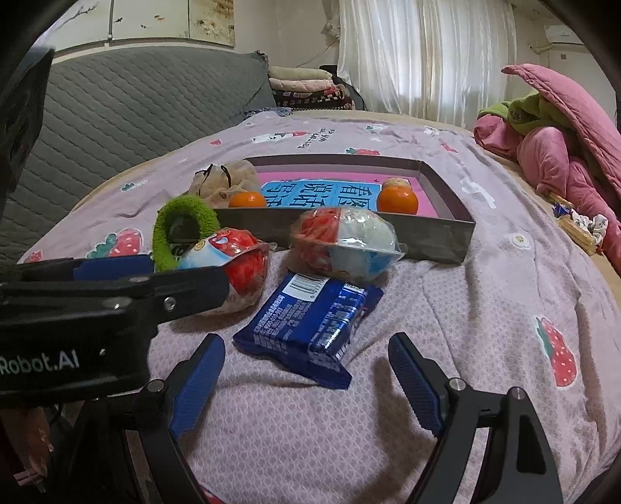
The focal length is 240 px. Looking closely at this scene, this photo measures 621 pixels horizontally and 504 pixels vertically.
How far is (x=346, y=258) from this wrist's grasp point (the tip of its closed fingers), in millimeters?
49

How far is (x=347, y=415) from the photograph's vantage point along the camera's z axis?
0.10m

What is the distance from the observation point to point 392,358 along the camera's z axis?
0.11 metres

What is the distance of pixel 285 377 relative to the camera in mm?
114

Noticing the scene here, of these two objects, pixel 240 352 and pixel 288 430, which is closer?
pixel 288 430

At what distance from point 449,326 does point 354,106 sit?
2643 mm

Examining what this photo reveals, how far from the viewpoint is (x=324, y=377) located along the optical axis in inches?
4.41

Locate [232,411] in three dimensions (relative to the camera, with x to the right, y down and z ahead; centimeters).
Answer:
(-3.8, 6.9, 9.9)

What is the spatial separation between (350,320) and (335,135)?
24.13 inches

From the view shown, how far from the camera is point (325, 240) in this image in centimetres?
13.7

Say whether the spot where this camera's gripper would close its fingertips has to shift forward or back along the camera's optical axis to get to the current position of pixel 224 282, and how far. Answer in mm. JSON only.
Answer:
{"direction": "back", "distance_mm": 24}

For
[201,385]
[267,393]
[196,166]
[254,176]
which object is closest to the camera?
[201,385]

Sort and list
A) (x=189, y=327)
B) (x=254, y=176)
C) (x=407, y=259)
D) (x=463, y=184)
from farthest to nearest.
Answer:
(x=463, y=184) > (x=254, y=176) > (x=407, y=259) > (x=189, y=327)

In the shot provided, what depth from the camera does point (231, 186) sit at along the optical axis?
0.804 feet

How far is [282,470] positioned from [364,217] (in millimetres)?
143

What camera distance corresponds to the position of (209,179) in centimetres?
22.6

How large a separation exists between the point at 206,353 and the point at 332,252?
0.09 m

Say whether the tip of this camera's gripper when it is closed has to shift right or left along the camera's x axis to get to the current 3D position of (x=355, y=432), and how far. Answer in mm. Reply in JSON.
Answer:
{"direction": "right", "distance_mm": 21}

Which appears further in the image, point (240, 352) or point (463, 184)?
point (463, 184)

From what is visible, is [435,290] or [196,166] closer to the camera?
[435,290]

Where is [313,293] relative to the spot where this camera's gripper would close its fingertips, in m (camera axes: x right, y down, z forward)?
(0.002, -0.024, 0.007)

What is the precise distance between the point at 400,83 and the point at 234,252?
2.92 m

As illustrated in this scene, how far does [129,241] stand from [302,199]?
0.709 ft

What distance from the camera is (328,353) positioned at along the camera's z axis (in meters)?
0.11

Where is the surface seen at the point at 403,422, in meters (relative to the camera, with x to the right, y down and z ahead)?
(0.047, 0.074, 0.092)

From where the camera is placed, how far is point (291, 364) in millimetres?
118

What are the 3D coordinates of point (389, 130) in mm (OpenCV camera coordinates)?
(259, -448, 632)
